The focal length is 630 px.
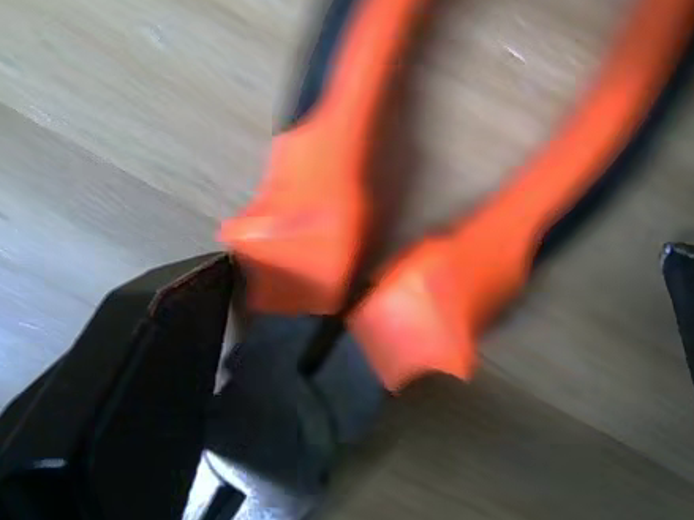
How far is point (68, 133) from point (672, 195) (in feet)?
0.34

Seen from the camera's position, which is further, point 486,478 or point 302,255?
point 486,478

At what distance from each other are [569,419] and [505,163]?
4.7cm

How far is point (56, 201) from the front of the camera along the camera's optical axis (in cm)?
10.9

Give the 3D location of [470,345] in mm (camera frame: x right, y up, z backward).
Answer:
(19, -13, -94)

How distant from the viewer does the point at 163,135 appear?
0.11 meters

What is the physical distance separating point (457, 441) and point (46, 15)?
101 mm

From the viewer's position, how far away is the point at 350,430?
0.300 ft

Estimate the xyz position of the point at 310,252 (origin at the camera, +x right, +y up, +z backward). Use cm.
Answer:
(-0.5, 0.1, -9.2)

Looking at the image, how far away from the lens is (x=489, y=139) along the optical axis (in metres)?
0.10

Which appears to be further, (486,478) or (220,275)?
(486,478)

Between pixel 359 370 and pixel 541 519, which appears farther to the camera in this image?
pixel 541 519

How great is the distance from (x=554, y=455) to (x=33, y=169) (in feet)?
0.34

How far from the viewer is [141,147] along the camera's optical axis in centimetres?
10.7

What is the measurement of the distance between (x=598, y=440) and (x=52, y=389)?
8.8cm

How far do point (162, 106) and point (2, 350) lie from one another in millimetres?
50

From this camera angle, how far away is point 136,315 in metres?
0.07

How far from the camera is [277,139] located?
3.85 inches

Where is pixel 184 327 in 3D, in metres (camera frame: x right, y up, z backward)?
(-0.020, -0.008, -0.081)

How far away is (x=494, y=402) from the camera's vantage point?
109 millimetres

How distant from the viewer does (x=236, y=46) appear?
4.10 inches
